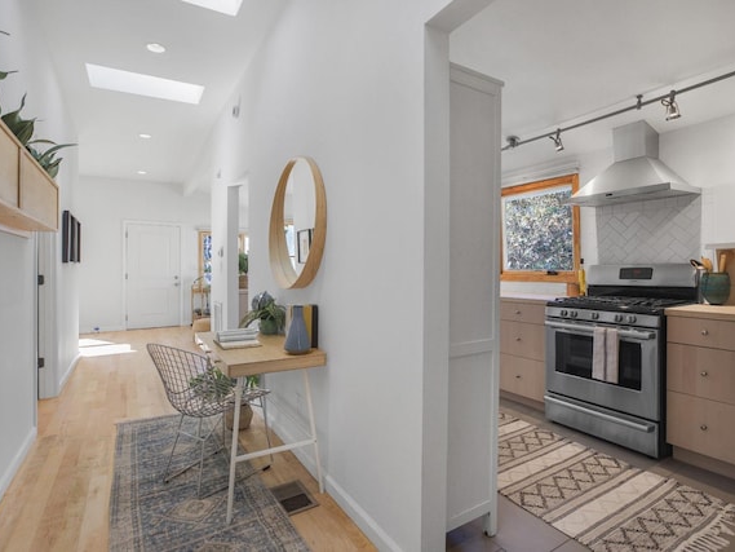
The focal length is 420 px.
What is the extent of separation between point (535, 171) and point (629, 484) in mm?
3069

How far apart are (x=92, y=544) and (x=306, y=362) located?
1.19 meters

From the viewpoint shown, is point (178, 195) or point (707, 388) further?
point (178, 195)

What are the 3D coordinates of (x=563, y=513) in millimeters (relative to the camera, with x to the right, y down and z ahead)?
(987, 1192, 2065)

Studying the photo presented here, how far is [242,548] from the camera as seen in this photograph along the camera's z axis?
5.92 ft

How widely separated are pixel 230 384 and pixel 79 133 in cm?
499

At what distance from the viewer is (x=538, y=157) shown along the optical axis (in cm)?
422

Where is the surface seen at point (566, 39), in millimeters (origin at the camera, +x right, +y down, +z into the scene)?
(1151, -1365, 2378)

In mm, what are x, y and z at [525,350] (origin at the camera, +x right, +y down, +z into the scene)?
(1417, 672, 3703)

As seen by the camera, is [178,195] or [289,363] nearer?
[289,363]

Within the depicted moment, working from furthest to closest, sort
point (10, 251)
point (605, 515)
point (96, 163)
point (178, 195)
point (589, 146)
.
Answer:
1. point (178, 195)
2. point (96, 163)
3. point (589, 146)
4. point (10, 251)
5. point (605, 515)

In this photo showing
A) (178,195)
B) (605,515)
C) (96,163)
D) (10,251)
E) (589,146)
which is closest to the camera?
(605,515)

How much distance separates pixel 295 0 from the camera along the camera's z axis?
2841 millimetres

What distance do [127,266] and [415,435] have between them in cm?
819

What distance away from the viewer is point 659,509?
2.09 m

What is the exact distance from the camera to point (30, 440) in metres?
2.83

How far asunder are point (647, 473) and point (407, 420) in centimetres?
185

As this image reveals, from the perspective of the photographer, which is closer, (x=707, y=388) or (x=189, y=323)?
(x=707, y=388)

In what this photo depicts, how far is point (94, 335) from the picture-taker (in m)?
7.60

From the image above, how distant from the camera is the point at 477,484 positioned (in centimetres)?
187

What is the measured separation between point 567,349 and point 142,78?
4.89 m

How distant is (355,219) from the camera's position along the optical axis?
2.05 meters

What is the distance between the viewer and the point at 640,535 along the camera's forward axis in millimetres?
1892
